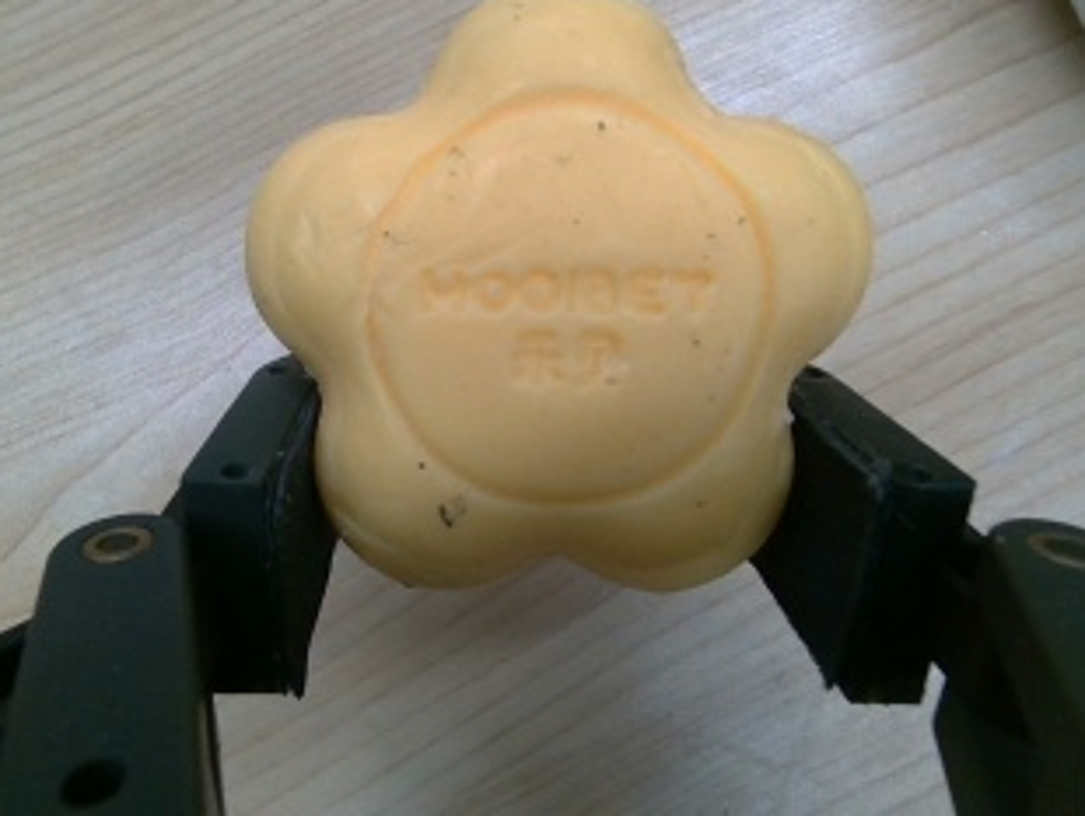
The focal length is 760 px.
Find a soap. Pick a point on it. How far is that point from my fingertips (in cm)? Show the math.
Where the fingertips would meet: pixel (526, 409), depth ≈ 11.2 cm
Soap: pixel (558, 253), depth ≈ 6.3 cm
Forward = object depth - fingertip depth = 6.3 - 11.2 = -4.9 cm
Right of the fingertips ≈ -0.2 cm
Down from the fingertips ≈ -1.4 cm
Distance = sqrt(forward^2 + right^2 + down^2) = sqrt((-4.9)^2 + (-0.2)^2 + (-1.4)^2) = 5.1 cm
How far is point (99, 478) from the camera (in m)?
0.14
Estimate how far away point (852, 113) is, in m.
0.13
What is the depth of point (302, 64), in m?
0.13
